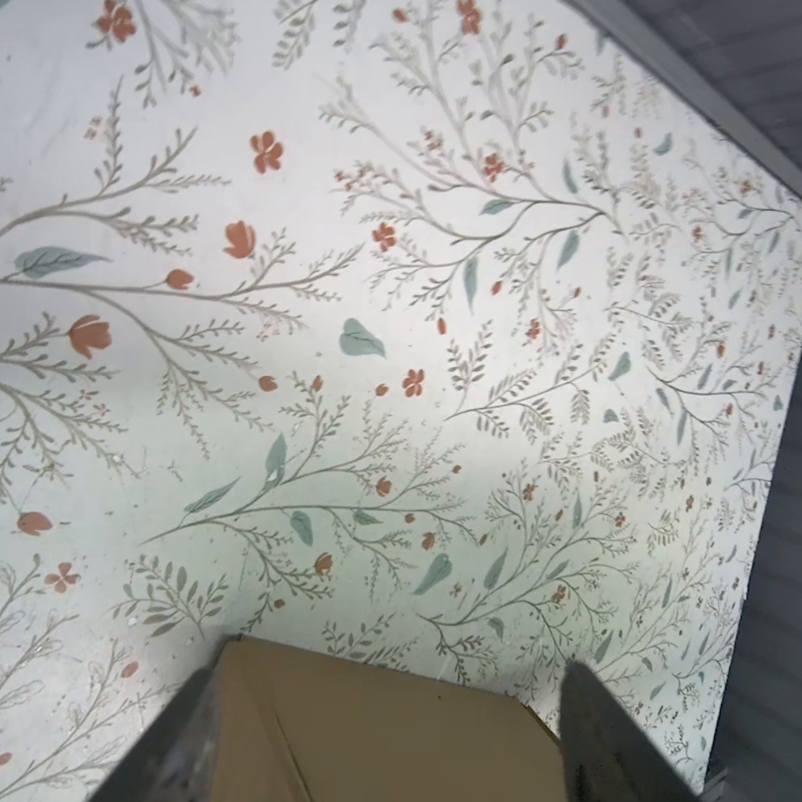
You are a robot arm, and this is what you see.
The TCP, moving up or down in the tool frame to center on the cardboard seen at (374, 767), needs to go 0.16 metres down.
The cardboard lies ahead of the gripper tips, along the gripper axis, by 0.08 metres.
